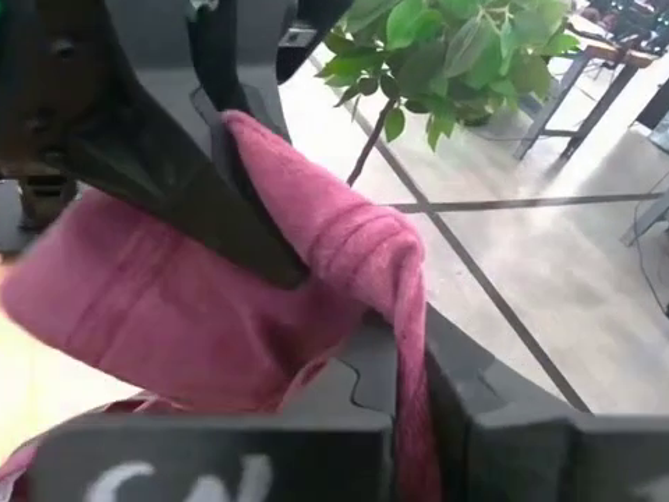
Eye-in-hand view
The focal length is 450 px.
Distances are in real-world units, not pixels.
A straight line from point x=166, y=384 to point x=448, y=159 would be 2.86 m long.
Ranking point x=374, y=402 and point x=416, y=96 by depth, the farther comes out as point x=416, y=96.
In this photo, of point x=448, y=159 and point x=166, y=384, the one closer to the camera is point x=166, y=384.
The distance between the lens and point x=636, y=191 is 3.32 m.
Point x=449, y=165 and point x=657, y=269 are 1.38 m apart.
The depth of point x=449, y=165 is 2.77 m.
